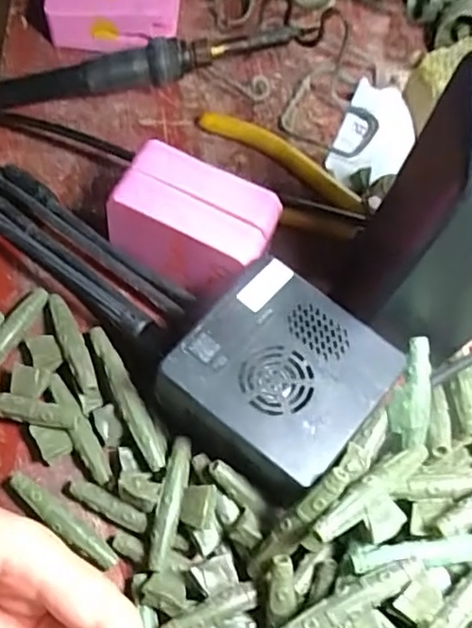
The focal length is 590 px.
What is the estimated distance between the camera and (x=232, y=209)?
0.276 meters

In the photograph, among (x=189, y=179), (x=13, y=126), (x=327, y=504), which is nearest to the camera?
(x=327, y=504)

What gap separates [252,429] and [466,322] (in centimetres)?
10.0

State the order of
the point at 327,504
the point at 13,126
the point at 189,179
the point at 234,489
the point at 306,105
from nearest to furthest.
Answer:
the point at 327,504 → the point at 234,489 → the point at 189,179 → the point at 13,126 → the point at 306,105

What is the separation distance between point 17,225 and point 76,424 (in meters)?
0.114

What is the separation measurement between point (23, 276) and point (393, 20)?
0.287 m

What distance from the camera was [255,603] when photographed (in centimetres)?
21.9

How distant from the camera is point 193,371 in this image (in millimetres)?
230

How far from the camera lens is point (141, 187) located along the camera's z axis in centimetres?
27.2

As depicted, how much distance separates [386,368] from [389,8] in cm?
28.0

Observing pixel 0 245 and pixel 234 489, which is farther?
pixel 0 245

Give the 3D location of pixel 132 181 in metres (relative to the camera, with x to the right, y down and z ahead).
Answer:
(-0.047, -0.056, 0.274)

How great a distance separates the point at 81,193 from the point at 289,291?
0.135 meters

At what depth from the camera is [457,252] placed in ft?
0.709

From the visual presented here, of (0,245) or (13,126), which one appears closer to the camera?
(0,245)

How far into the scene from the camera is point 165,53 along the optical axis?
337mm

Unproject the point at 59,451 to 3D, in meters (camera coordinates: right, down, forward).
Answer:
(-0.077, 0.061, 0.246)

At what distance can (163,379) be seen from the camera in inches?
9.03

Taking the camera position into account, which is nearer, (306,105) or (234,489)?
(234,489)

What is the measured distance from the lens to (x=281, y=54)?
389mm

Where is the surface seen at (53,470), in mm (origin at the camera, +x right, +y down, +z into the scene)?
(-82, 70, 250)

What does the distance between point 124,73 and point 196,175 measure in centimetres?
9.4

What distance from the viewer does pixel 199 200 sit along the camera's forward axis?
0.896 feet
